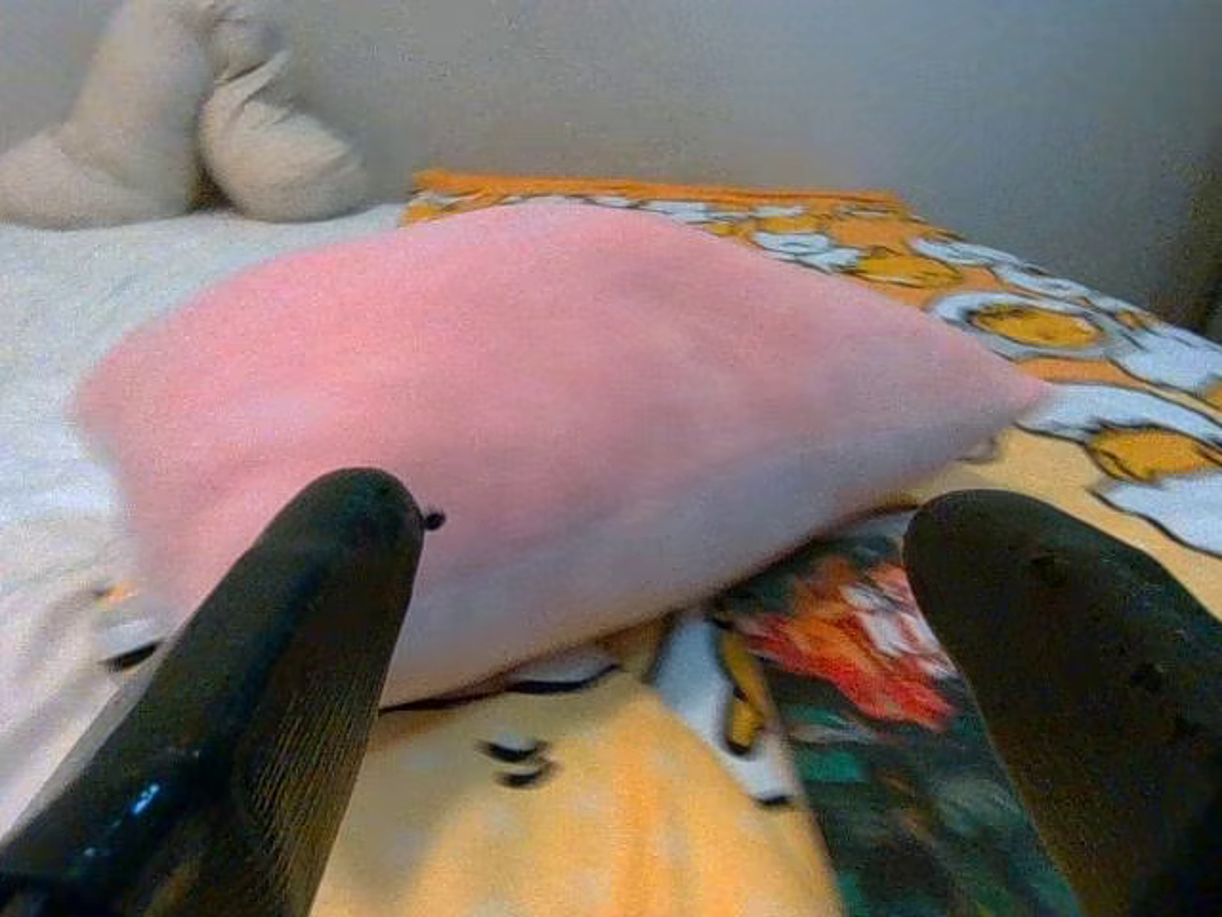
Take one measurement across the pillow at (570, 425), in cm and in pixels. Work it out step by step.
Physical span ≈ 16.9 cm
Edges: (490, 209), (641, 618)
Span in the image = √((641 − 490)² + (618 − 209)²) = 436 px
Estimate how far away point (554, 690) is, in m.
0.27
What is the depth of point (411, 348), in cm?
23.0
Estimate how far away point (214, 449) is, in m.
0.20
